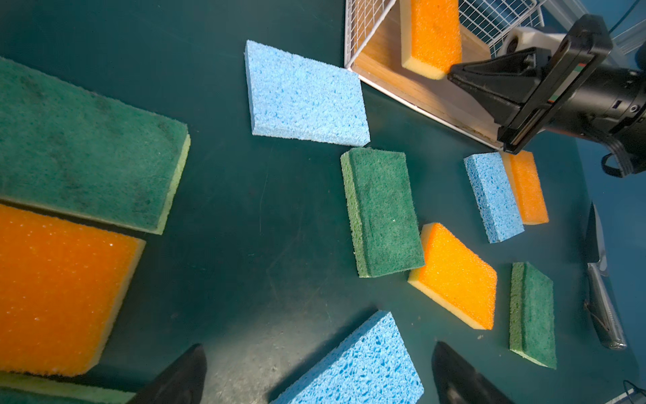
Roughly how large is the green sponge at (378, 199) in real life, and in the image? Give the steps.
Real span: about 10.9 cm
Opposite edges: (369, 149), (392, 272)
Span in the image = sqrt((392 - 369)^2 + (272 - 149)^2) = 125 px
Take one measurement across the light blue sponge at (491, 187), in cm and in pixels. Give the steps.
Real span: about 11.4 cm
Opposite edges: (481, 154), (507, 238)
Span in the image = sqrt((507 - 481)^2 + (238 - 154)^2) = 88 px
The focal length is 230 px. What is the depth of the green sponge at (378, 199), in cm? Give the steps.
Depth = focal length * real span / span in the image = 230 * 10.9 / 125 = 20.1 cm
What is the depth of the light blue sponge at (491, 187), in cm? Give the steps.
Depth = focal length * real span / span in the image = 230 * 11.4 / 88 = 29.8 cm
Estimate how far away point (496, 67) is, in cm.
22.6
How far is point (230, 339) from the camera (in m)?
0.16
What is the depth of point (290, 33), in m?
0.23
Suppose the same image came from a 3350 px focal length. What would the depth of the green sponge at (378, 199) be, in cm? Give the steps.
Depth = focal length * real span / span in the image = 3350 * 10.9 / 125 = 292.1 cm
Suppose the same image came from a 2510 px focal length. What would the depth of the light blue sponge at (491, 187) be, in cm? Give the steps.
Depth = focal length * real span / span in the image = 2510 * 11.4 / 88 = 325.2 cm
